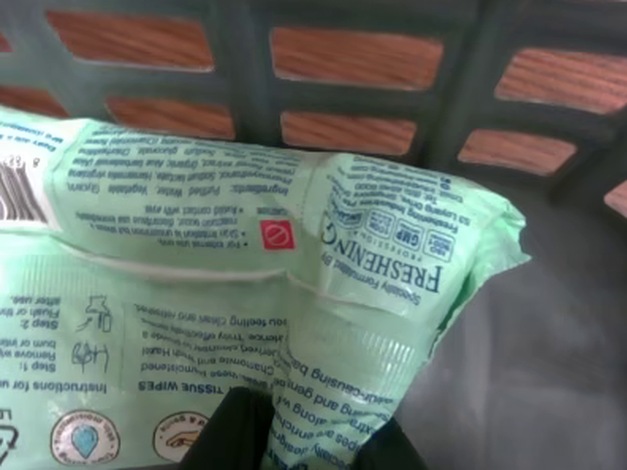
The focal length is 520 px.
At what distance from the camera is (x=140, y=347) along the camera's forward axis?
9.8cm

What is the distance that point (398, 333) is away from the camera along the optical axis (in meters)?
0.08

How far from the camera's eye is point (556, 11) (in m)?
0.07

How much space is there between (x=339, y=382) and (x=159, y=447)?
4.4 cm

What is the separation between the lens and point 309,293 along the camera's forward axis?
0.08 m

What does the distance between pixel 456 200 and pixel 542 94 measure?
0.322 ft

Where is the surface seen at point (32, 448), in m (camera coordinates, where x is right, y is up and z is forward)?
(-0.054, -0.041, 0.097)

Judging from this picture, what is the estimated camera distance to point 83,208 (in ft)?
0.32

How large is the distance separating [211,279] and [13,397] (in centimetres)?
4.5

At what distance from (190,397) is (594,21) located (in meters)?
0.09

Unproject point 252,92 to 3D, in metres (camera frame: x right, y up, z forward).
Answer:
(-0.011, 0.026, 0.093)

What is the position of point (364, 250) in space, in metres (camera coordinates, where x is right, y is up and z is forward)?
(0.008, -0.002, 0.078)

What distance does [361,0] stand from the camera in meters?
0.07

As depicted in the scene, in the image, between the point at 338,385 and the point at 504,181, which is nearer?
the point at 338,385

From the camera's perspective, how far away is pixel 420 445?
0.361ft

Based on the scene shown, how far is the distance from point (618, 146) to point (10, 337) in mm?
116

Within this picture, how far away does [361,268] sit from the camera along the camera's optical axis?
0.08m

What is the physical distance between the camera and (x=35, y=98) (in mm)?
102

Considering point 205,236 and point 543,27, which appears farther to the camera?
point 205,236

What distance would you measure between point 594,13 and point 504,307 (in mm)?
67
